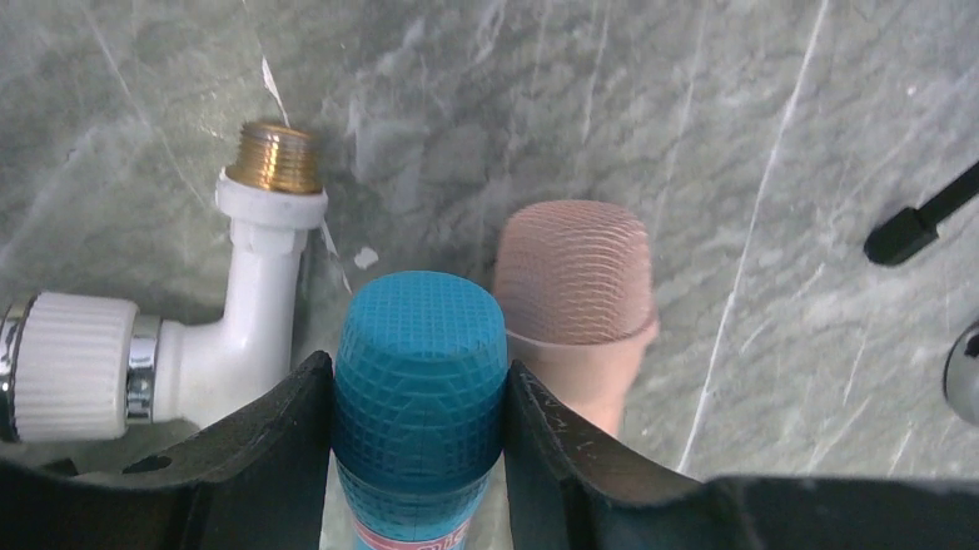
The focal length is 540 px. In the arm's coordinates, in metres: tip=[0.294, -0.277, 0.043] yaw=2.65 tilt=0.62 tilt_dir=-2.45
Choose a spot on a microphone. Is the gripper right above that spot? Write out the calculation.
Microphone: pixel (420, 368)
Going straight down, the gripper lands at: (424, 367)
Gap right in the picture: about -0.009 m
Gap up in the picture: about 0.015 m
Picture right, in the arm's axes = (cos(yaw), sin(yaw)) = (cos(2.65), sin(2.65)) = (-0.882, 0.472)
Picture up, in the arm's axes = (-sin(yaw), cos(yaw)) = (-0.472, -0.882)
Move = gap right * picture right + gap up * picture up = -0.009 * (-0.882, 0.472) + 0.015 * (-0.472, -0.882) = (0.001, -0.017) m
Target = tip + move = (0.294, -0.277) + (0.001, -0.017) = (0.295, -0.294) m
Length of the move = sqrt(0.001^2 + (-0.017)^2) = 0.017 m
Lined up (within 0.02 m)? 0.017 < 0.02, so yes
